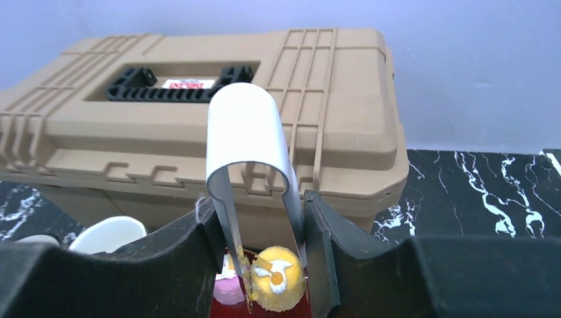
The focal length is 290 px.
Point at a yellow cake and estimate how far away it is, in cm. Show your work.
Position in the image: (277, 283)
Endpoints: (251, 280), (304, 278)
Size in the image = √((304 - 251)² + (280 - 278)²) = 53 px
True size ≈ 2.2 cm
Distance = focal length × true size / size in the image = 290 × 2.2 / 53 = 12.0 cm
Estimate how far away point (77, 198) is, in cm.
35.2
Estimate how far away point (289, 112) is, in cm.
23.2
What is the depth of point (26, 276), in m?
0.04
